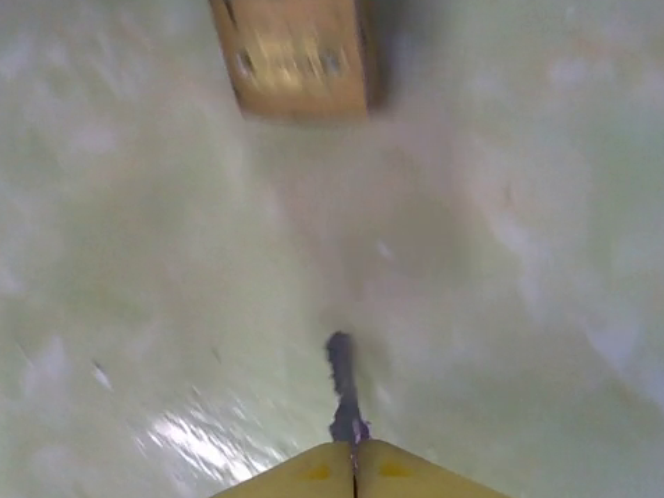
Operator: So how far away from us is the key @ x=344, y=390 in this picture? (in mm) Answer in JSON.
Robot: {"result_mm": 108}
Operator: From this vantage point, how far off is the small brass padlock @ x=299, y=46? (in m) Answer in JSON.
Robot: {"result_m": 0.10}
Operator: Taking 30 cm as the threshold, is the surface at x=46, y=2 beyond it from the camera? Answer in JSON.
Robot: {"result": false}
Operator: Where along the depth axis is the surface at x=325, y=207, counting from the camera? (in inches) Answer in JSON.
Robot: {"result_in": 5}
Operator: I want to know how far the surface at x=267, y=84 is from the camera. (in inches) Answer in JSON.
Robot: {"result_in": 4}
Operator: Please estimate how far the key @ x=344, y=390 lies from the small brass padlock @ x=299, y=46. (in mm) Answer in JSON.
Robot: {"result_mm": 66}
